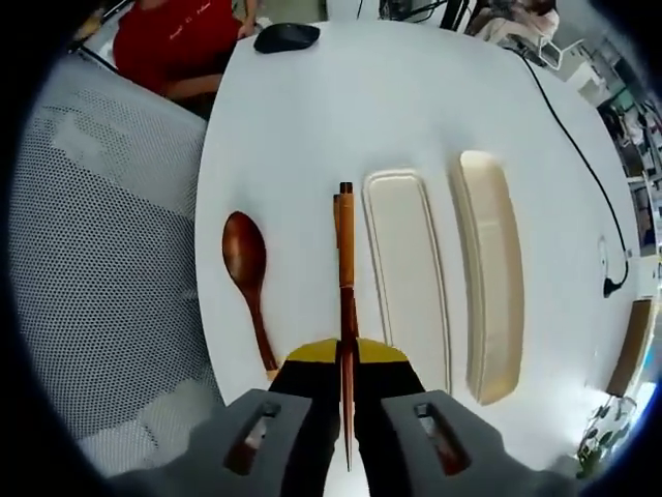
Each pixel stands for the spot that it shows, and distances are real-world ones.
I'm wondering how far the spot at <514, 139> is from the spot at <230, 113>.
Answer: 352 mm
For this image, determine the depth of the spot at <514, 139>.
Answer: 192 mm
whats closer to the camera the spot at <278, 262> or the spot at <230, 113>
Answer: The spot at <278, 262>
So how far away from us is the spot at <254, 74> in this picture?
Answer: 210 mm
Determine the distance from the spot at <377, 322> to the spot at <202, 215>.
Answer: 187 mm
